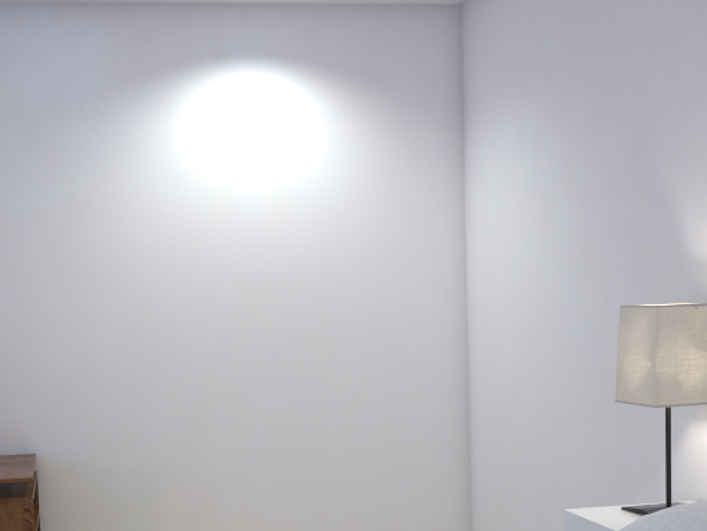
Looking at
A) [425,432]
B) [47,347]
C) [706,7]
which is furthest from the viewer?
[425,432]

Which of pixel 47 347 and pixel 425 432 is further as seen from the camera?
pixel 425 432

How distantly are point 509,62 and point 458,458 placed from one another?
1776 millimetres

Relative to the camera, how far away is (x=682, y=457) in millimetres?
3696

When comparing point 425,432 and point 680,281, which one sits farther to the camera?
point 425,432

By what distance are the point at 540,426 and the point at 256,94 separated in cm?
190

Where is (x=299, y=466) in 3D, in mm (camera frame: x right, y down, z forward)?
(-240, 901, 5437)

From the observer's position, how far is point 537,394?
482 centimetres

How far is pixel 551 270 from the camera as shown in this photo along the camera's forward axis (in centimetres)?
467

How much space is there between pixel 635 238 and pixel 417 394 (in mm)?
1810

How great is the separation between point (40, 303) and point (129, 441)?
0.71 meters

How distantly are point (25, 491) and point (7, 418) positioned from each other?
0.65 meters

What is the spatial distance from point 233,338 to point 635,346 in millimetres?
2368

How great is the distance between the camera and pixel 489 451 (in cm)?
537

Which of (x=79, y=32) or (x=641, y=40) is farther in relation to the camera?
(x=79, y=32)

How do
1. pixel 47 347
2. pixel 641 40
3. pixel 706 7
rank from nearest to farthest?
1. pixel 706 7
2. pixel 641 40
3. pixel 47 347

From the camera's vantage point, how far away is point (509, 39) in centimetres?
507

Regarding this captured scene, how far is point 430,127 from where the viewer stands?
562 cm

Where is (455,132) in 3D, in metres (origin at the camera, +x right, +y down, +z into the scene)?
(0.46, -0.59, 5.65)

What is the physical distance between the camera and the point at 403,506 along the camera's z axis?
554cm

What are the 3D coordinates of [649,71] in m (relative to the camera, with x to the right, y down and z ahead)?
(0.90, -0.59, 3.91)

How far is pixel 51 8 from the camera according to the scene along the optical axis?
17.2 ft

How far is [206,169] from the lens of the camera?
212 inches
